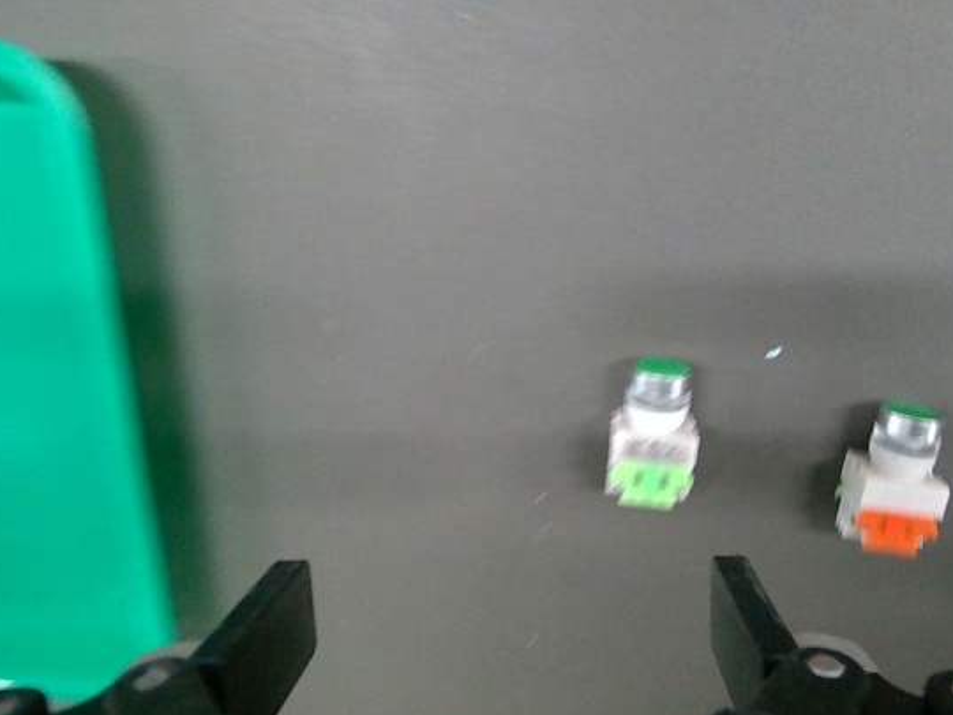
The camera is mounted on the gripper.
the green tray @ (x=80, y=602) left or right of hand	left
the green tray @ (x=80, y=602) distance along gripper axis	21.0 centimeters
